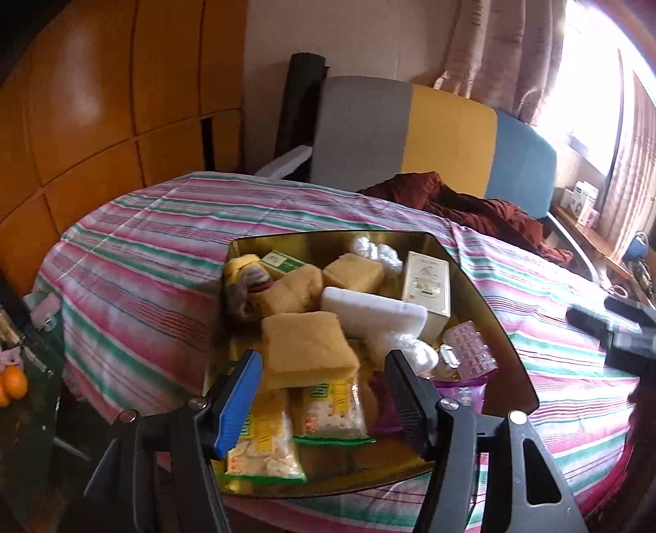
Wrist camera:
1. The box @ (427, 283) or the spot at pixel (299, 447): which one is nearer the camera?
the spot at pixel (299, 447)
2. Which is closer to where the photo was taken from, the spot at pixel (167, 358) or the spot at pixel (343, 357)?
the spot at pixel (343, 357)
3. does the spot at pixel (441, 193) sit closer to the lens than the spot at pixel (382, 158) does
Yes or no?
yes
